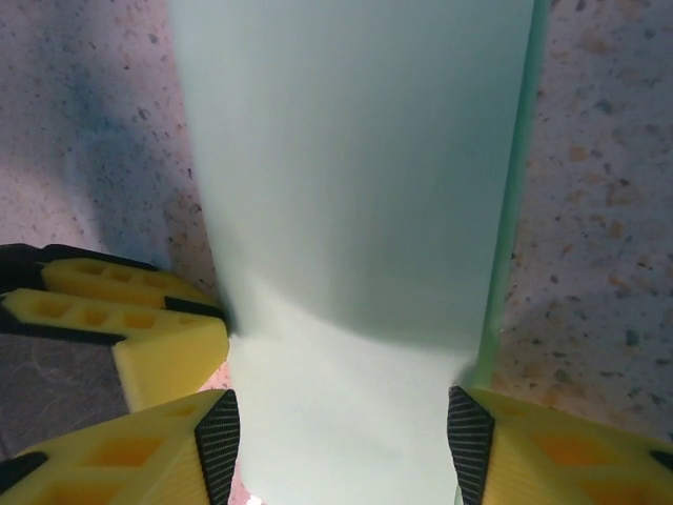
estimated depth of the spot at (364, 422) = 12.5 cm.
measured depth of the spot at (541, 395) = 8.9 cm.
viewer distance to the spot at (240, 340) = 15.1 cm.
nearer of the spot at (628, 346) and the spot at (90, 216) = The spot at (628, 346).
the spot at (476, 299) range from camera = 9.1 cm.
